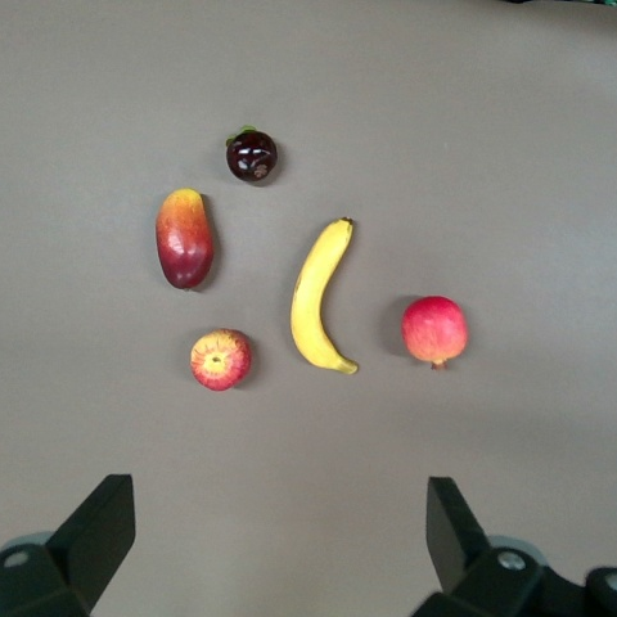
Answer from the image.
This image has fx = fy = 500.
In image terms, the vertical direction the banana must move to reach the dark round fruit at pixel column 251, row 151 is up.
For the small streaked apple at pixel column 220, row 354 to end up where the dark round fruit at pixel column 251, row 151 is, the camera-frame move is 3.7 cm right, 23.7 cm up and 0.6 cm back.
